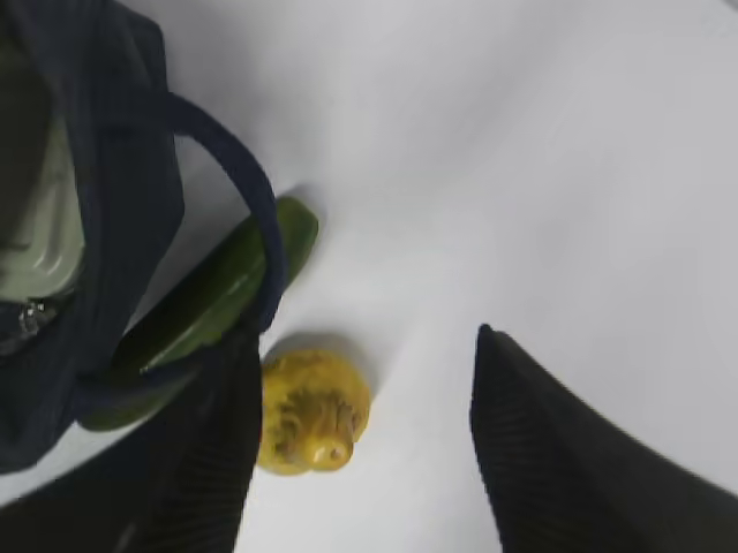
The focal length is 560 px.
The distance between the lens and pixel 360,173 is 13.6 in.
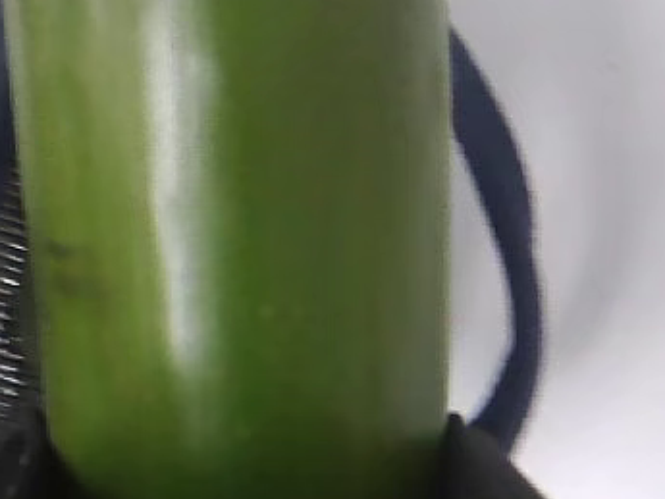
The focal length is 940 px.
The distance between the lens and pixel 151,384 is 3.7 in.
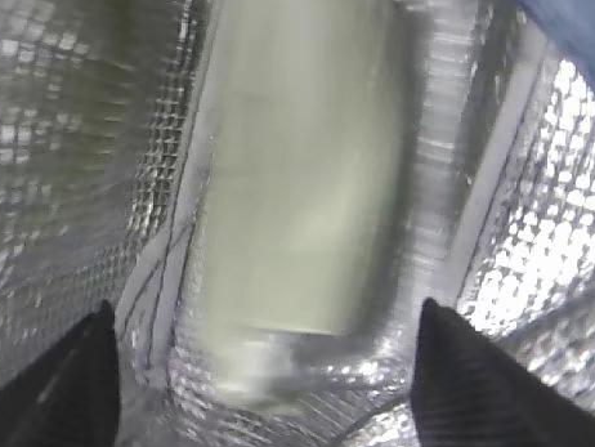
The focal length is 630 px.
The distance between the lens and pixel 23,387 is 3.5 in.
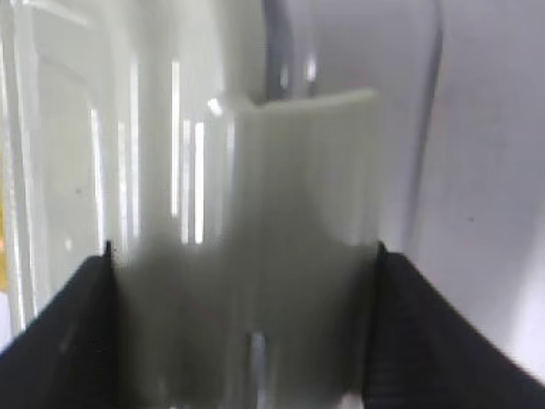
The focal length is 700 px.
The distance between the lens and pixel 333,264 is 3.9 in.
